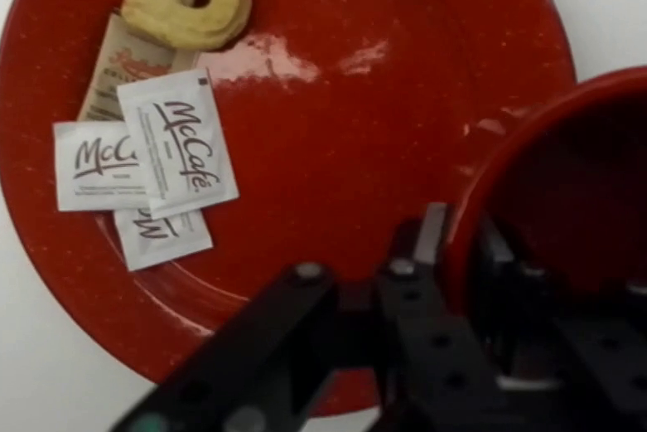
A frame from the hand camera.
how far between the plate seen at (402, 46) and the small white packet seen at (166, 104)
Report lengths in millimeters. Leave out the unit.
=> 115
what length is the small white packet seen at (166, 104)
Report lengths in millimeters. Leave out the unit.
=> 66
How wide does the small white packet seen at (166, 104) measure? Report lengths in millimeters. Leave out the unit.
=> 41
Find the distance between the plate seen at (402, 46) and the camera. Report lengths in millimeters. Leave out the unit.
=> 278
